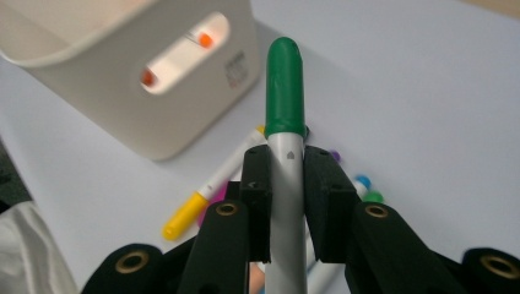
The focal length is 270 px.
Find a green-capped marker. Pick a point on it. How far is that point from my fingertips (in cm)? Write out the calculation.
Where the fingertips would meet: at (281, 162), depth ~ 11.2 cm
Green-capped marker: at (285, 115), depth ~ 10.8 cm
Forward = object depth - fingertip depth = 10.8 - 11.2 = -0.4 cm
Right of the fingertips ~ 0.1 cm
Down from the fingertips ~ -1.9 cm
Straight-line distance = sqrt(forward**2 + right**2 + down**2) = sqrt((-0.4)**2 + 0.1**2 + (-1.9)**2) = 1.9 cm
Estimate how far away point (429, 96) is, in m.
0.267
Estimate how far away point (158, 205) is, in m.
0.254
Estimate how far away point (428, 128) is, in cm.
25.1
